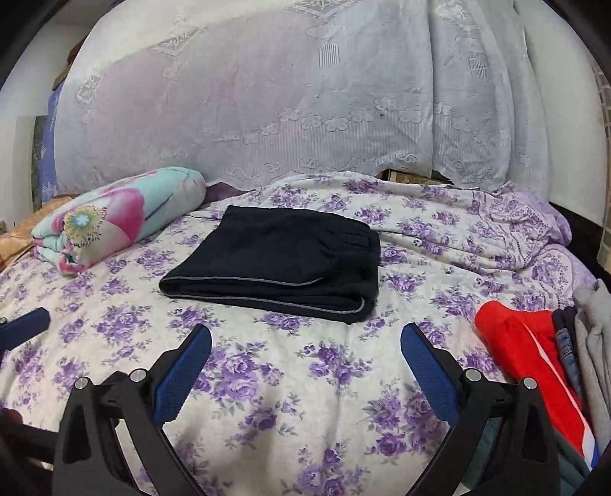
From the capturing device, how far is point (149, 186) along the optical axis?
1.364ft

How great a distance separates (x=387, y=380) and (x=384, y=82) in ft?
1.797

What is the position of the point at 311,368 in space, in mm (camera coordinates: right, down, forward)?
(4, 91, 181)

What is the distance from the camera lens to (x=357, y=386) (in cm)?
16.2

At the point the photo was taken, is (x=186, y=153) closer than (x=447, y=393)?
No

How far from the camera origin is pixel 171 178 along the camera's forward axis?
1.582 ft

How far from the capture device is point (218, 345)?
199 mm

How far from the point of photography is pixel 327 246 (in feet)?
1.010

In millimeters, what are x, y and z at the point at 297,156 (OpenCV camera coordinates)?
(-22, -241, 513)

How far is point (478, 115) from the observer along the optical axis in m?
0.372

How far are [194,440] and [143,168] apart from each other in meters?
0.783

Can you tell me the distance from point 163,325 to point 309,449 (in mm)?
193

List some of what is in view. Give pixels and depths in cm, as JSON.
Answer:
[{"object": "folded dark navy pants", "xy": [275, 256], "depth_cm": 30.5}, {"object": "purple-flowered sheet", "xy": [305, 419], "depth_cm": 13.6}, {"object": "bed", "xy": [305, 381], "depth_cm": 16.8}, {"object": "folded flowery blanket", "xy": [114, 217], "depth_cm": 31.5}]

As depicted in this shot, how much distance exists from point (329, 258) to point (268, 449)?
218mm

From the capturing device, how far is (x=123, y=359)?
0.161 m

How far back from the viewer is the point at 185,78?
1.486ft

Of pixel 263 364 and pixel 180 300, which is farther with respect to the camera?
pixel 180 300

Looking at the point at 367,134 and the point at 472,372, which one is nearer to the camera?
the point at 472,372
